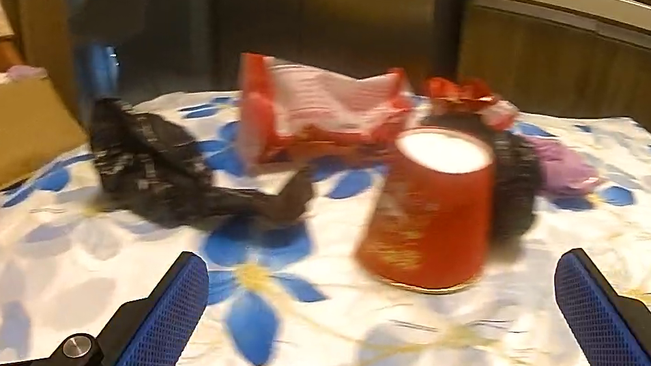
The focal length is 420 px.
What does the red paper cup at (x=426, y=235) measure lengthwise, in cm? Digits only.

9.7

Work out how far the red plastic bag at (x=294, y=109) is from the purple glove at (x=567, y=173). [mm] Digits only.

231

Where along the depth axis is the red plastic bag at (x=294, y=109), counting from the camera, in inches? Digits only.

12.9

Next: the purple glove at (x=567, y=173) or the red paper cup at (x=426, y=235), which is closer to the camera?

red paper cup

